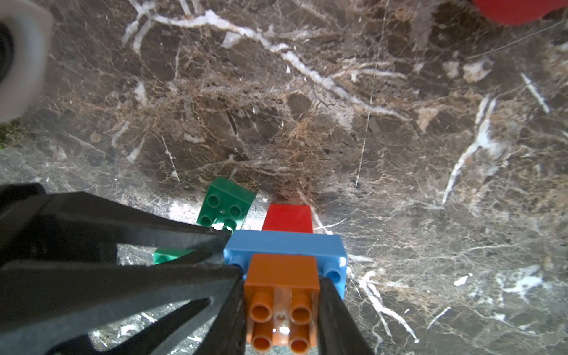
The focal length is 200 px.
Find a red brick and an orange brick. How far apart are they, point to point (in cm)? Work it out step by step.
Red brick: pixel (288, 218), depth: about 14.1 cm
Orange brick: pixel (280, 274), depth: about 8.8 cm
Gap in the image plane: about 1.4 cm
Depth gap = 14.1 - 8.8 = 5.3 cm
Total distance = sqrt(gap in the image plane^2 + depth gap^2) = sqrt(1.4^2 + 5.3^2) = 5.5 cm
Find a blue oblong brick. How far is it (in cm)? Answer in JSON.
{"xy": [285, 242], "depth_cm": 11.0}
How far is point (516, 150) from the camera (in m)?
0.134
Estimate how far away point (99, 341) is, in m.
0.216
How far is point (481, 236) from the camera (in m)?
0.152
